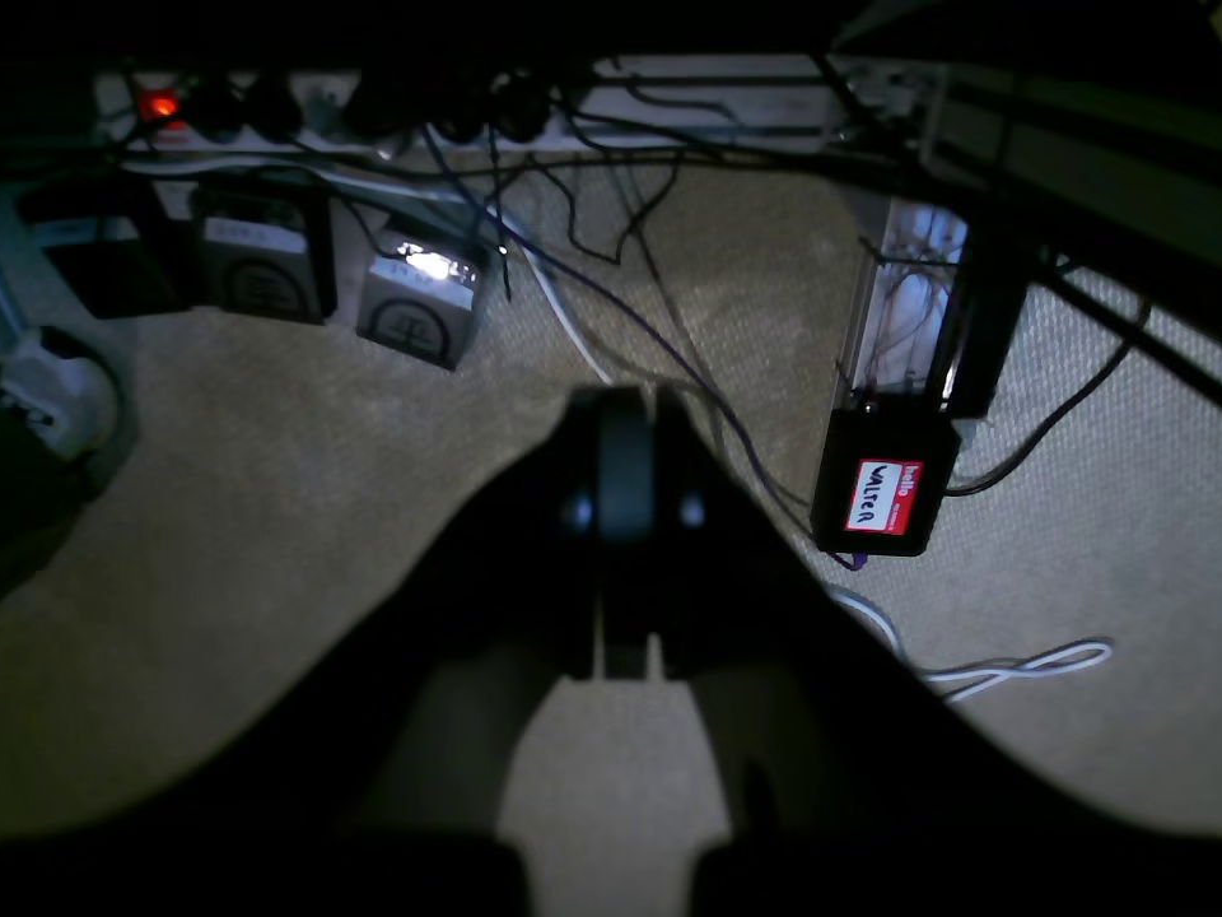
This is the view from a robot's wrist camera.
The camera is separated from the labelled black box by 602 mm.
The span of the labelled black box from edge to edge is 105 mm.
